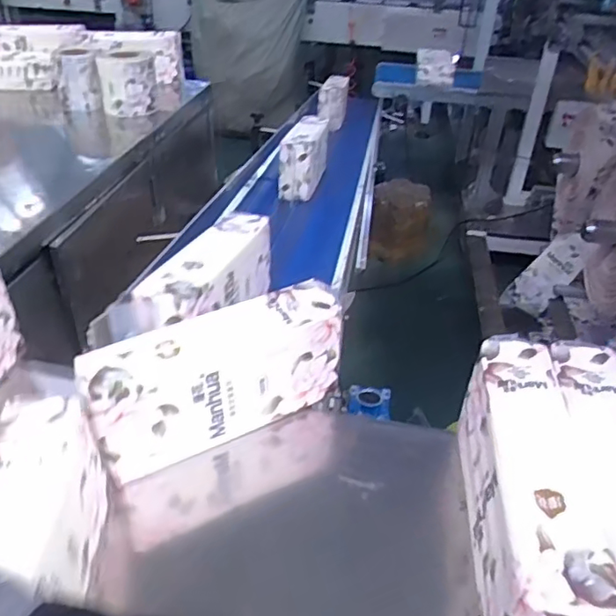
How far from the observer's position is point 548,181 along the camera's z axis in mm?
2441

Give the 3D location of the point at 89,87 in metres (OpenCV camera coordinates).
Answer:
(-0.640, -0.645, 1.715)

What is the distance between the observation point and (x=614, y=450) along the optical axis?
618 millimetres

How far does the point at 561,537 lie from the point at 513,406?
16.0 centimetres

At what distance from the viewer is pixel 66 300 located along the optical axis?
4.385ft

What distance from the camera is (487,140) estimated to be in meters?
2.587

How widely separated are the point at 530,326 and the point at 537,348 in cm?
130.1

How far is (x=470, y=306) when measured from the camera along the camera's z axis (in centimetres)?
211.8

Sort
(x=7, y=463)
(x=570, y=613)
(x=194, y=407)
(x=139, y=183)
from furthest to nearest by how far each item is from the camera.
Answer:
(x=139, y=183), (x=194, y=407), (x=7, y=463), (x=570, y=613)

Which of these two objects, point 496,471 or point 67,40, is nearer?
point 496,471

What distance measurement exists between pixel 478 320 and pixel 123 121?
1323 millimetres

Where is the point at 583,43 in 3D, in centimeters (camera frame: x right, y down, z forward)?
(92.3, -88.7, 196.6)

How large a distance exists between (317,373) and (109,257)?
2.831 feet

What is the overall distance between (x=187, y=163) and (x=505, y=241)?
1.379 m

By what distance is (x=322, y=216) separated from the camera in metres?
1.400

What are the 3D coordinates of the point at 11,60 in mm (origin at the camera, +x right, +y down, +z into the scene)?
(-966, -806, 1905)

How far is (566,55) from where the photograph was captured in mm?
2092

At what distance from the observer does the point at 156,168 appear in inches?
66.05

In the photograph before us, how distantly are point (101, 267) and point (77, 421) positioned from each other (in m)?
0.891

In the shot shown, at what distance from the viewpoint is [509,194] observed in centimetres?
253.9

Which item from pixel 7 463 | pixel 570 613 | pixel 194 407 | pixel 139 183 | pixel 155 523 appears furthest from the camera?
pixel 139 183

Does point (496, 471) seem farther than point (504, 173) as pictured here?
No

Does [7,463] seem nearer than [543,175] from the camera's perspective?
Yes
